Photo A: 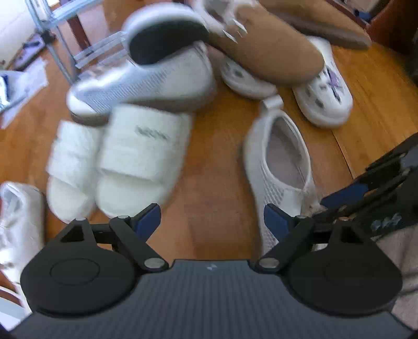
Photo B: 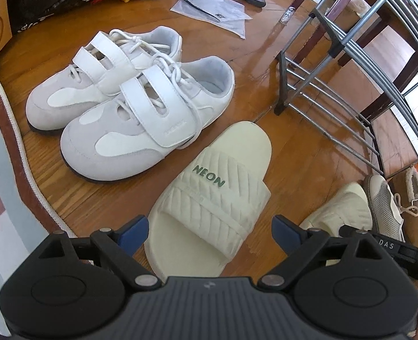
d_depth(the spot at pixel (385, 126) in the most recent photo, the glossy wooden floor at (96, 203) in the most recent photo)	56 centimetres
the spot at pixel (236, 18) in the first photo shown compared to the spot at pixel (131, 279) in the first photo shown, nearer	the spot at pixel (131, 279) in the first photo shown
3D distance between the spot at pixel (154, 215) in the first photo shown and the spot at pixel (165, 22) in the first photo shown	18 centimetres
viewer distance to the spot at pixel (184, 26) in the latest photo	45 centimetres
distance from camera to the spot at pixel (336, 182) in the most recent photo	40 centimetres
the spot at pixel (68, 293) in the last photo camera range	5 centimetres
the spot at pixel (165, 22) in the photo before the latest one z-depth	15 centimetres
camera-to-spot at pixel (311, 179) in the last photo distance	37 centimetres
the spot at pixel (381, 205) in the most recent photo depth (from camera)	37 centimetres
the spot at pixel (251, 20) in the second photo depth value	62 centimetres
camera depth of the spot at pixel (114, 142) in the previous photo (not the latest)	22 centimetres
